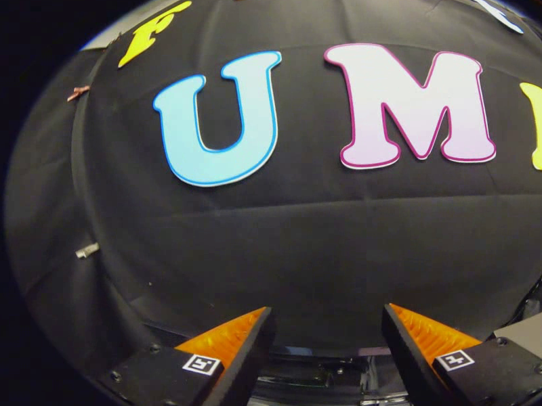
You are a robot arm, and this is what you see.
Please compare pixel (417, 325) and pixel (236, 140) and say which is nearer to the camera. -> Pixel (417, 325)
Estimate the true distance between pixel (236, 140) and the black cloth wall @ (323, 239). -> About 29.9 cm
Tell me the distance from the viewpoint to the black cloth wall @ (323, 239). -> About 45.0 cm
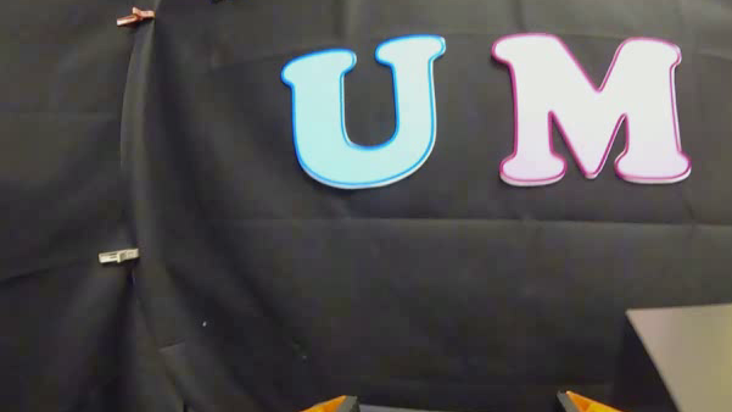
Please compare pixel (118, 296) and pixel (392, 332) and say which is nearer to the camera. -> Pixel (392, 332)
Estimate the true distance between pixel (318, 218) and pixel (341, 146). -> About 16.4 cm
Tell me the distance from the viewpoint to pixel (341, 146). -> About 75.0 cm
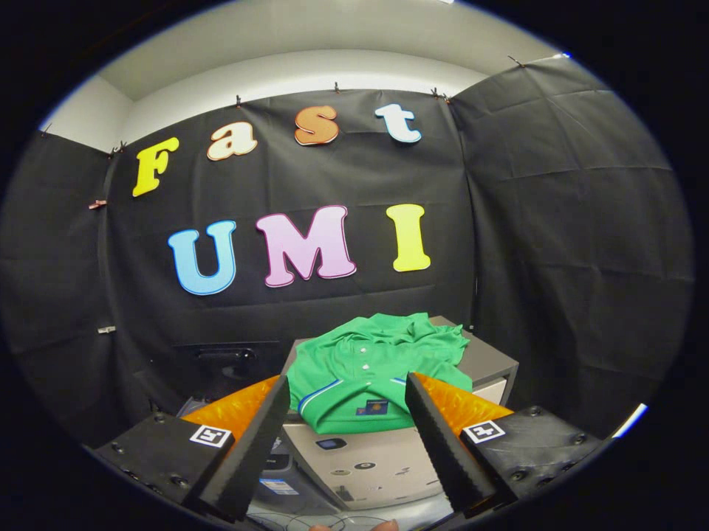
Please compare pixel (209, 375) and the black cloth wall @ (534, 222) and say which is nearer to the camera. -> Pixel (209, 375)
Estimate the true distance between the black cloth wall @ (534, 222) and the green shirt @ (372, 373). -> About 81.1 cm
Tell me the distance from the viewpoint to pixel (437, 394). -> About 10.8 cm
